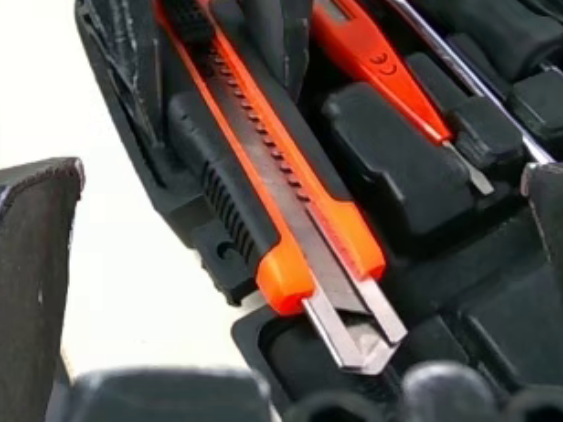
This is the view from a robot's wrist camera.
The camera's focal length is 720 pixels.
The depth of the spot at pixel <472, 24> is 0.219 m.
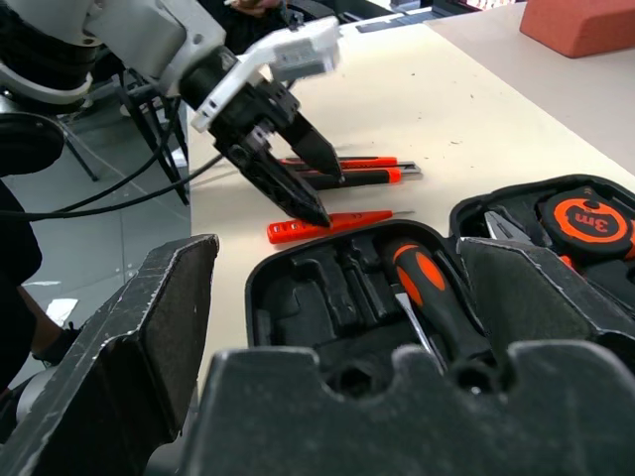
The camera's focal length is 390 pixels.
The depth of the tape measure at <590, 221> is 0.258 m.
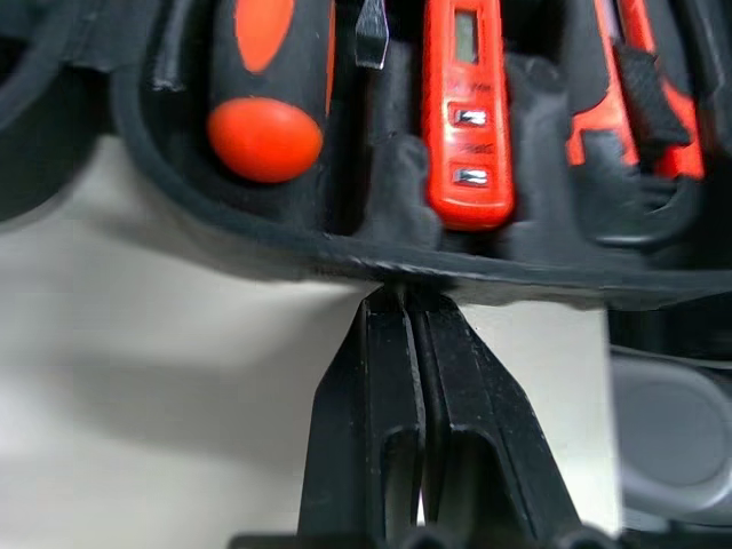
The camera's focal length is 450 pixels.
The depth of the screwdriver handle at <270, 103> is 0.086 m.
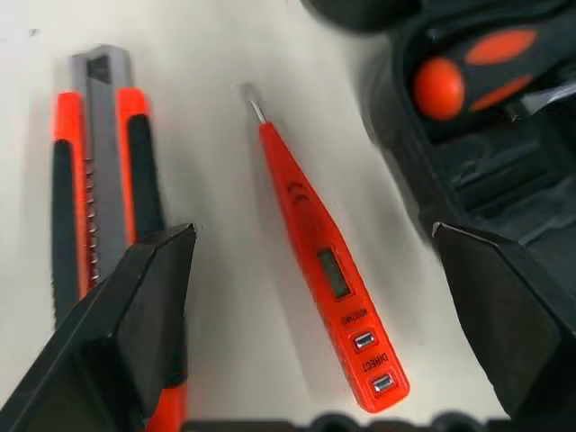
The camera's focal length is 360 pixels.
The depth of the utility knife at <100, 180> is 0.113 m.
